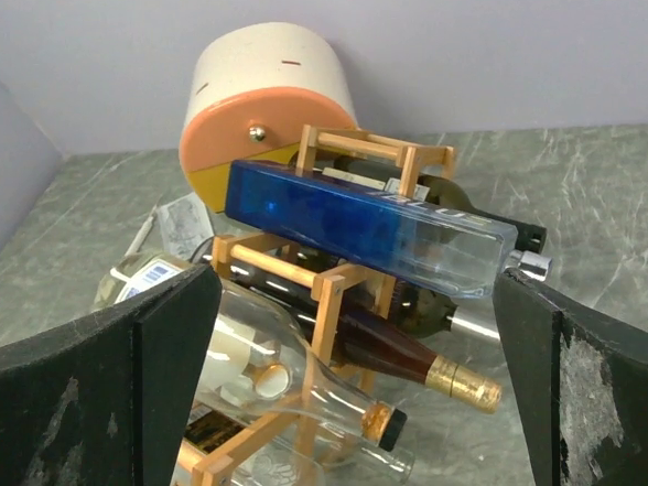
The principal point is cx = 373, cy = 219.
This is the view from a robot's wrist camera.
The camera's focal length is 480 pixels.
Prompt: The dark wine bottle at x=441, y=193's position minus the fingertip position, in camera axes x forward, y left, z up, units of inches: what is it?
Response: 13.2, -2.9, 1.8

